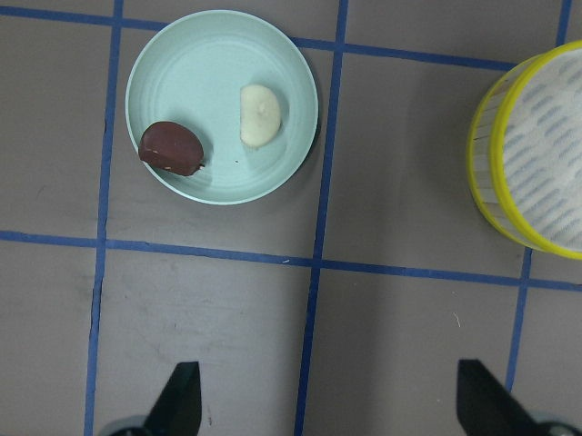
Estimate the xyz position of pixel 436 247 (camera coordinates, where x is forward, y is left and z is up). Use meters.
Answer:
(0.478, -0.161, -0.034)

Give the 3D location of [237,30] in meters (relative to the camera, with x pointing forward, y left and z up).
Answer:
(0.443, 0.060, 0.197)

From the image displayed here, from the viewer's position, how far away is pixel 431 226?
1.562ft

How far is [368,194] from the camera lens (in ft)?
1.548

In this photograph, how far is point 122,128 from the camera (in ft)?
1.504

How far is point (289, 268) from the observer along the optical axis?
1.558 feet

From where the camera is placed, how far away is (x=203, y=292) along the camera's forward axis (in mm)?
474

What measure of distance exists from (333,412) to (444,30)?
45.0 cm

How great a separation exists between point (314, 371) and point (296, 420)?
62 millimetres

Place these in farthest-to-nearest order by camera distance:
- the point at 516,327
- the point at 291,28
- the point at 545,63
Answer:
the point at 516,327 > the point at 291,28 > the point at 545,63

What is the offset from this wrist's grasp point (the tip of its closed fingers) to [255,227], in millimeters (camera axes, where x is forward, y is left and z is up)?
(310, 55, 47)

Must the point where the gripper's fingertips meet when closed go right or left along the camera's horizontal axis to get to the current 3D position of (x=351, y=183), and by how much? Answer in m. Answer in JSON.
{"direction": "right", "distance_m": 0.051}

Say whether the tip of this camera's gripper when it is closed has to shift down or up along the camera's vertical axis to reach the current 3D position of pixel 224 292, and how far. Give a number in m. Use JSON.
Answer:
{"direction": "down", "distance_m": 0.027}

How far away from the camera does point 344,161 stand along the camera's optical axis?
0.468 m

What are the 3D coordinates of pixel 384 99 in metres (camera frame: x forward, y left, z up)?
(0.465, -0.099, 0.130)

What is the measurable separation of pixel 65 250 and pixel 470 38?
50.5 centimetres

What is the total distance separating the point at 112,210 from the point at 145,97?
0.421ft

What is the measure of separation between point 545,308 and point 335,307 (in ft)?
0.803

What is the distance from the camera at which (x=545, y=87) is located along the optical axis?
0.439 metres

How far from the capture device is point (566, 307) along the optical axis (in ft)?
1.599

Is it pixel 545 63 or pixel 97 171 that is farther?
pixel 97 171

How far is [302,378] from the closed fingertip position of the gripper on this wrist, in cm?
34.8

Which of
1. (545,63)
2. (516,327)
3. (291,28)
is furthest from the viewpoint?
(516,327)

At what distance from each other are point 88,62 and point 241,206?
0.226 m

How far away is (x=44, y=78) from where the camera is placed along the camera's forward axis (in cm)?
45.2

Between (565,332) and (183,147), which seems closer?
(183,147)

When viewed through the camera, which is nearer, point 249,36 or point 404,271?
point 249,36
